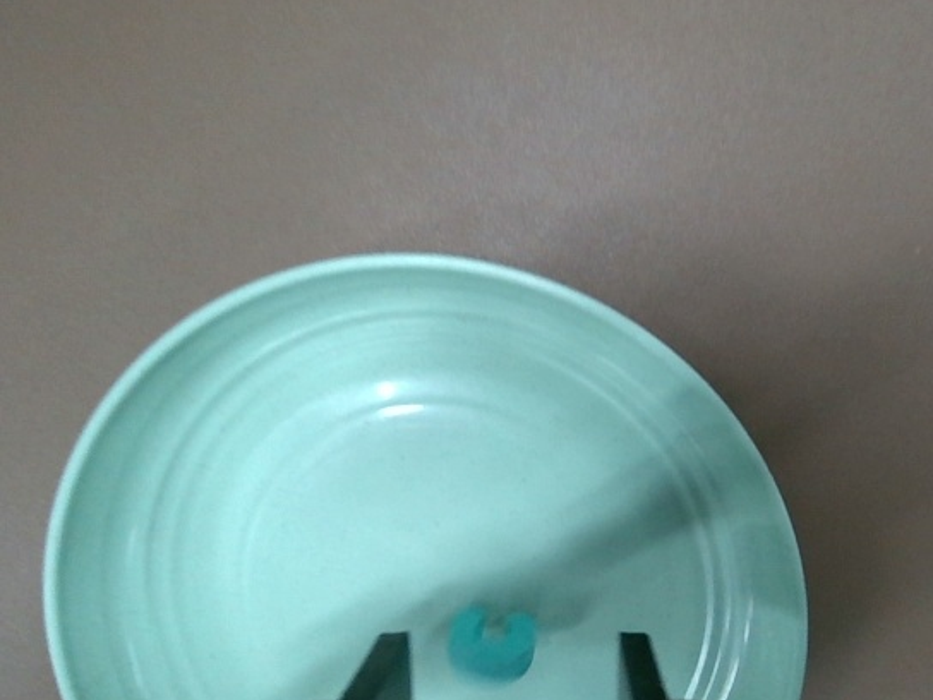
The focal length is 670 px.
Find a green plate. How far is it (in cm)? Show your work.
Pixel: (390, 441)
Edges: (48, 537), (793, 537)
Size in the image = 793 − 48 = 745 px
Actual size ≈ 18.8 cm
Depth = focal length × actual size / size in the image = 670 × 18.8 / 745 = 16.9 cm
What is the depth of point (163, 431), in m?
0.176
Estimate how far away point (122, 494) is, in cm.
17.7
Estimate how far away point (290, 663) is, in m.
0.195
